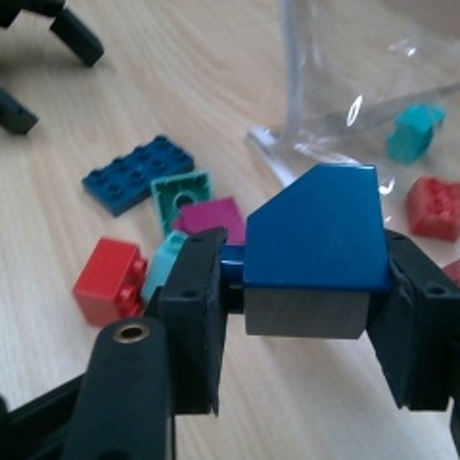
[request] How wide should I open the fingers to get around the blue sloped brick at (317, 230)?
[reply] Approx. 3.0 cm
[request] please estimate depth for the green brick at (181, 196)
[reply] Approx. 23.5 cm
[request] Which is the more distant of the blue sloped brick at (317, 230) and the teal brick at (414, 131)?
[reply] The teal brick
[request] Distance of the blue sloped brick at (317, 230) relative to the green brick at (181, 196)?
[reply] Approx. 15.6 cm
